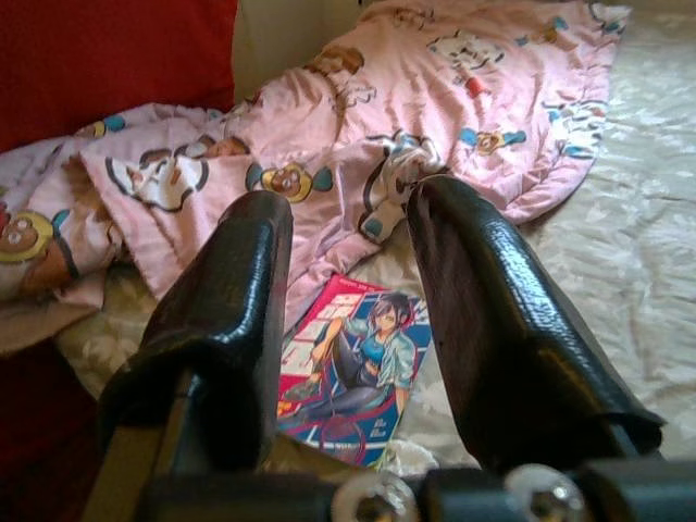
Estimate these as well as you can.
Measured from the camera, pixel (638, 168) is 72.2 centimeters away.
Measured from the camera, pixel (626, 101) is 87.3 centimeters away.
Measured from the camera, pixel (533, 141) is 76.2 centimeters away.
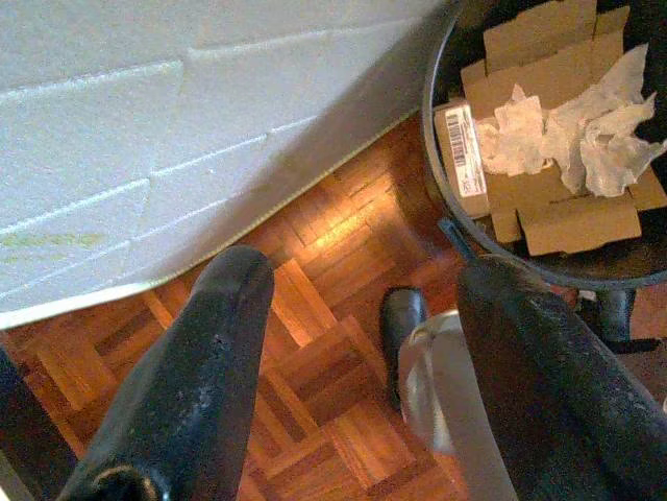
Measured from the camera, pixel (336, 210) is 63.8 centimeters away.
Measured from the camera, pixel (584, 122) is 44.1 centimeters away.
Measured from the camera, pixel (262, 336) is 9.7 centimeters away.
